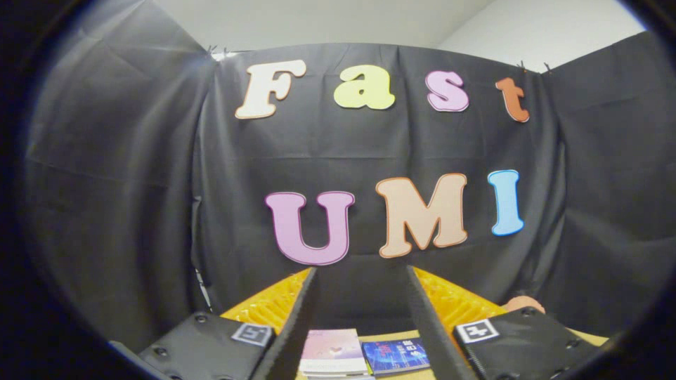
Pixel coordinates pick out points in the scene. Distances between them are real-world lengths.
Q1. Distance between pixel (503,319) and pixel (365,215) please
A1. roughly 73.8 cm

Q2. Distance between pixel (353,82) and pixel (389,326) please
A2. roughly 115.3 cm

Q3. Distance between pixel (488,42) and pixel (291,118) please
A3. roughly 175.5 cm

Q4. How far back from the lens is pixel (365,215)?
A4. roughly 79.4 cm

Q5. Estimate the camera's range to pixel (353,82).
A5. roughly 86.8 cm

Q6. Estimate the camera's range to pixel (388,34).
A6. roughly 168.1 cm

